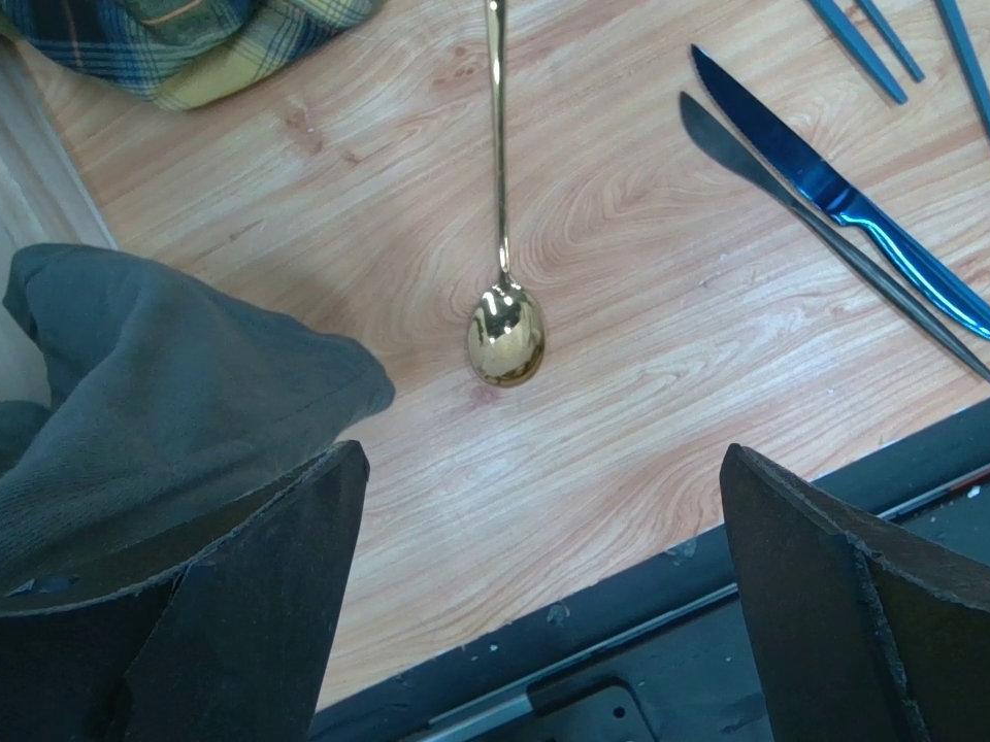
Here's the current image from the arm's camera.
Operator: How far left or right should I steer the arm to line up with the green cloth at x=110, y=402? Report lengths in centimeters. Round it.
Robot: 10 to the left
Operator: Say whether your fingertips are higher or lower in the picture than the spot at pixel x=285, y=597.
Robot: higher
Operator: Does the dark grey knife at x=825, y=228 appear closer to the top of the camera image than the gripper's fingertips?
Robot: yes
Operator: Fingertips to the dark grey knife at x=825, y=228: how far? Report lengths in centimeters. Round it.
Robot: 25
